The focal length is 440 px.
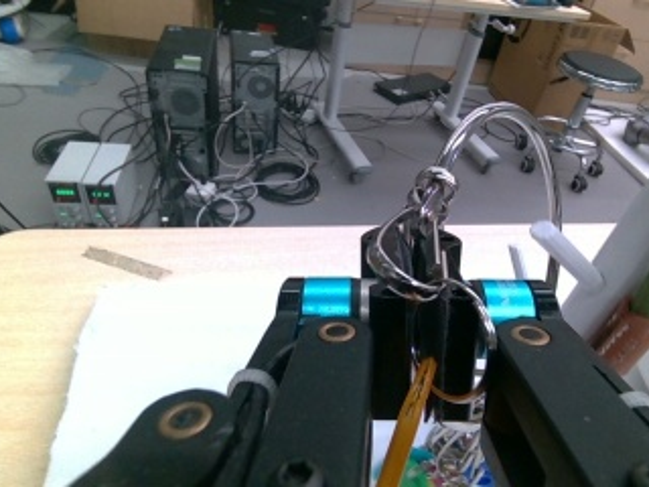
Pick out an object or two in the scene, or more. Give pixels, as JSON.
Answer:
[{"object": "key ring", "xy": [426, 266]}]

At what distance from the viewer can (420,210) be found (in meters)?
0.10

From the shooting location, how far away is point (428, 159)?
5.858ft

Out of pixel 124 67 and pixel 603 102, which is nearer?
pixel 124 67

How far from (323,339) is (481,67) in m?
2.67

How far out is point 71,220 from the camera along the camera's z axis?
123.5 cm

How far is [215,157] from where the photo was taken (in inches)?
59.62

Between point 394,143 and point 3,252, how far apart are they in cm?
165.0

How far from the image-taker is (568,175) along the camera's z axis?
182.9 cm

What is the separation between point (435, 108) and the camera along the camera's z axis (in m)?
2.04

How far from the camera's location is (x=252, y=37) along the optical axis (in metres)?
1.59

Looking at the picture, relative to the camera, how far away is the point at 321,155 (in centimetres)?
169.9

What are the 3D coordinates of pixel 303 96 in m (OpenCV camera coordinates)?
(-0.091, -0.661, 1.993)

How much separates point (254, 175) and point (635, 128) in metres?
1.91

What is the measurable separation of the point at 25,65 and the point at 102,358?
2.15 m

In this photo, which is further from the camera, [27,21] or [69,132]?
[27,21]

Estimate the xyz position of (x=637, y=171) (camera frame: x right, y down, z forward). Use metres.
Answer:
(1.424, -0.329, 1.868)

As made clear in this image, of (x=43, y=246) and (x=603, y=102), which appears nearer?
(x=43, y=246)
